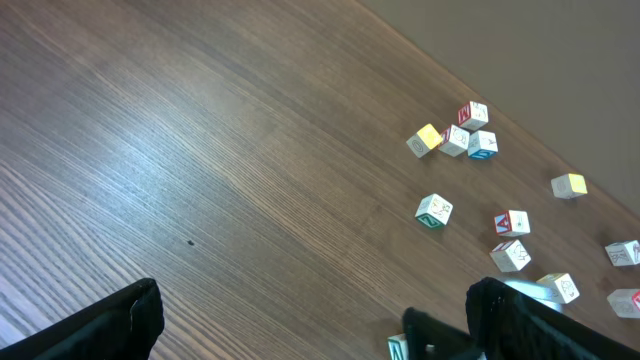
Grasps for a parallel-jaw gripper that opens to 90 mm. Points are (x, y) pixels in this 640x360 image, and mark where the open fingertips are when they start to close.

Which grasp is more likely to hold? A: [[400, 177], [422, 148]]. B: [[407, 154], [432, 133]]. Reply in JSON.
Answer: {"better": "B", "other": "finger_hits_object"}

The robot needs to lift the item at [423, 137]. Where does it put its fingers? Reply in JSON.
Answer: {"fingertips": [[406, 133], [434, 154]]}

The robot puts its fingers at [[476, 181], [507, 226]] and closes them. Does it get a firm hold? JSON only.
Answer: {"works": false, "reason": "finger_hits_object"}

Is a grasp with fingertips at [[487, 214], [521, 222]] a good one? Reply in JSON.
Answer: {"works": true}

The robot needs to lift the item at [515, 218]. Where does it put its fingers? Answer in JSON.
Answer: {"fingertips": [[494, 200], [524, 247]]}

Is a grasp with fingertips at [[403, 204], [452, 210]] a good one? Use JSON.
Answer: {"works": true}

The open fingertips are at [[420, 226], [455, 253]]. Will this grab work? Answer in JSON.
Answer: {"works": false, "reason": "finger_hits_object"}

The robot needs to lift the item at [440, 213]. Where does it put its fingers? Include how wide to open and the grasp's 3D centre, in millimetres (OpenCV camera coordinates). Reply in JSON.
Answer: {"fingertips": [[413, 233], [438, 191]], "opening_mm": 74, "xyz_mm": [139, 40, 425]}

